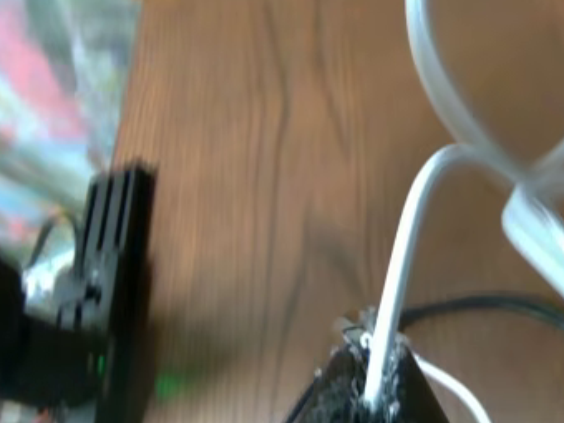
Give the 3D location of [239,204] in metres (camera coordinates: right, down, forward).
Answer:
(-0.034, -0.006, 0.473)

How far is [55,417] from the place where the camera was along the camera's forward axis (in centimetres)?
41.4

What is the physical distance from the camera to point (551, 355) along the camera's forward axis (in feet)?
0.918

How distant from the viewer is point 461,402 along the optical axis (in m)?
0.295

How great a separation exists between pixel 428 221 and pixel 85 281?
29.0cm

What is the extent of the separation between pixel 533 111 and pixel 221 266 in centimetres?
26.8

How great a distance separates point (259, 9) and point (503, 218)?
40.6cm

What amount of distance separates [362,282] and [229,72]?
0.312m

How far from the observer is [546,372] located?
277 millimetres

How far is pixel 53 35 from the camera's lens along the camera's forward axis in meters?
0.880

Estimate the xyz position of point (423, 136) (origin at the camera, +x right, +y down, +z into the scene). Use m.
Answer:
(0.110, -0.057, 0.402)

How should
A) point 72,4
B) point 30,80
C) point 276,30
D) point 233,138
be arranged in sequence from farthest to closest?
point 30,80, point 72,4, point 276,30, point 233,138

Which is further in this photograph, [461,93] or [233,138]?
[233,138]

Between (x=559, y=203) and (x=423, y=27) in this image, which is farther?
(x=423, y=27)

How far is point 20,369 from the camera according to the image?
0.371 metres

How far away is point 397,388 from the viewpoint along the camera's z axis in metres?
0.076

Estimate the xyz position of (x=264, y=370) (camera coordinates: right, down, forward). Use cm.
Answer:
(-1.0, 10.9, 37.7)

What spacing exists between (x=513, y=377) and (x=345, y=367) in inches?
9.54

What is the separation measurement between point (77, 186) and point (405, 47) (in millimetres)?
887

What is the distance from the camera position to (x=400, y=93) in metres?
0.438

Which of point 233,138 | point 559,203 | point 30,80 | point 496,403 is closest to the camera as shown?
point 496,403

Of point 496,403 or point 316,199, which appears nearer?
point 496,403

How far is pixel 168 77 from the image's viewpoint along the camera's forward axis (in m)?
0.642
